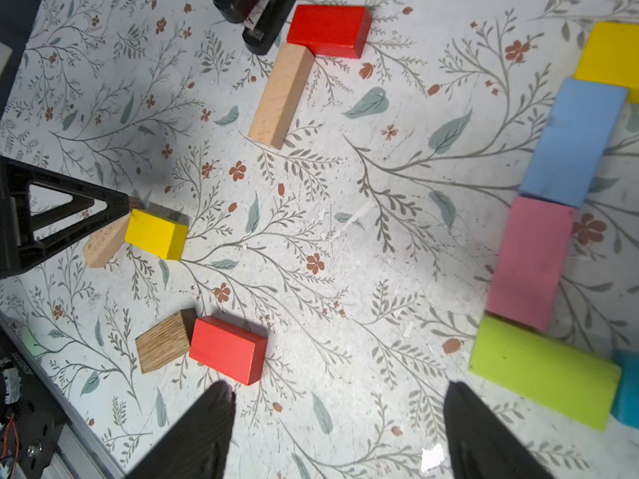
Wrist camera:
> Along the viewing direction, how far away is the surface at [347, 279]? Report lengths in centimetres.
It's about 21.8 centimetres away.
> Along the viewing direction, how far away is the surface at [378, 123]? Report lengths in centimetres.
It's about 21.5 centimetres away.
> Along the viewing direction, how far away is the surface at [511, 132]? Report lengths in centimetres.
It's about 17.6 centimetres away.
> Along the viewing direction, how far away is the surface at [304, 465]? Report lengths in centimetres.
It's about 22.1 centimetres away.
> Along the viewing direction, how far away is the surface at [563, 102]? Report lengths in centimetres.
It's about 15.2 centimetres away.
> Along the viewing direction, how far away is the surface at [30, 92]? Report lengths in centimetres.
It's about 44.4 centimetres away.
